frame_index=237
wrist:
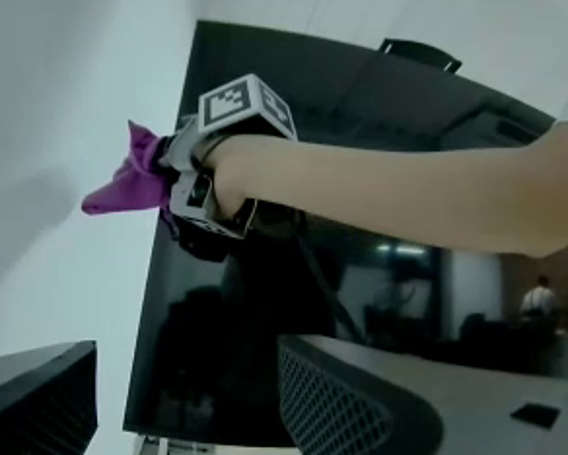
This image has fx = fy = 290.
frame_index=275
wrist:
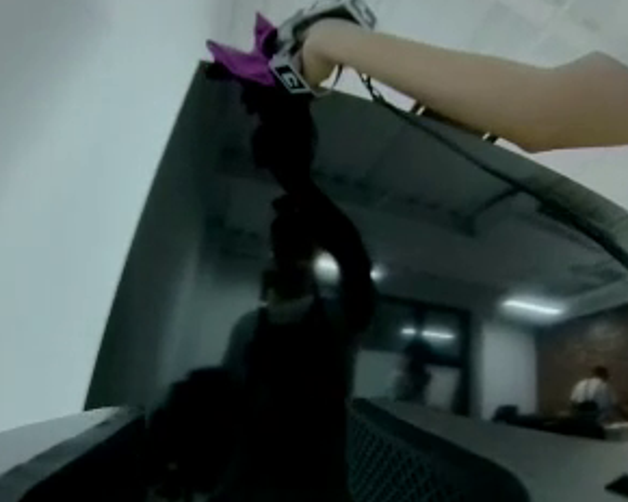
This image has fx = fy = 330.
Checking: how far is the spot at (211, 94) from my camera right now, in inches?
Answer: 19.4 inches or so.
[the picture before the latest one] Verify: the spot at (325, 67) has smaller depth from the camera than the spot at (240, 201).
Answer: no
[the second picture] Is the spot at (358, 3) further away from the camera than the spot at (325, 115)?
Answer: no
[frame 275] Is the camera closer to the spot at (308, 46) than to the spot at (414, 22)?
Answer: yes
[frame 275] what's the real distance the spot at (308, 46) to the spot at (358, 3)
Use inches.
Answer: Approximately 3.7 inches.
